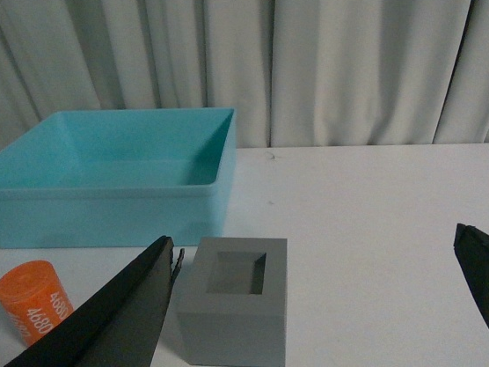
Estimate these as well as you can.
EE vertical move in image to aim at the square-recess cube at x=231, y=303 - Down
the orange cylinder at x=30, y=292 fingertip range - 31.7 centimetres
the square-recess cube at x=231, y=303 horizontal side vs hand - Left
